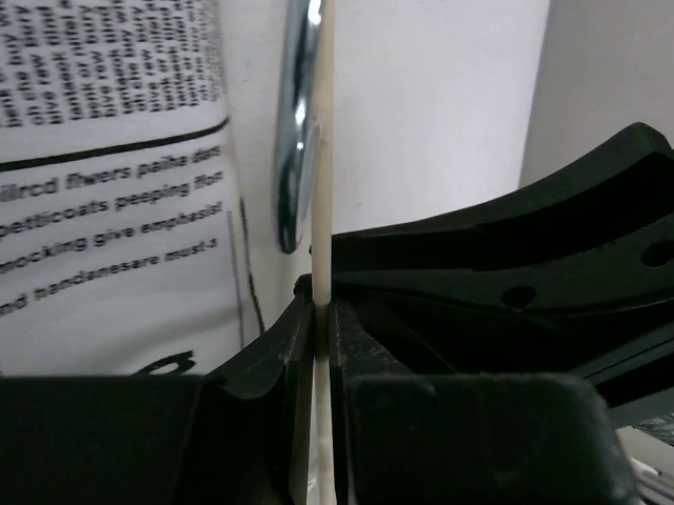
7cm — is the trousers at <105, 158> closer than that to the camera? Return JSON.
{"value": false}
20cm — is the spot at pixel <279, 323> closer than that to the camera? Return JSON.
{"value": true}
40cm — is the spot at pixel <275, 289> closer than that to the camera? Return JSON.
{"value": true}
25cm — is the spot at pixel <264, 132> closer than that to the camera? Return JSON.
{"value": true}
20cm — is the spot at pixel <313, 315> closer than that to the camera? Return JSON.
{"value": true}
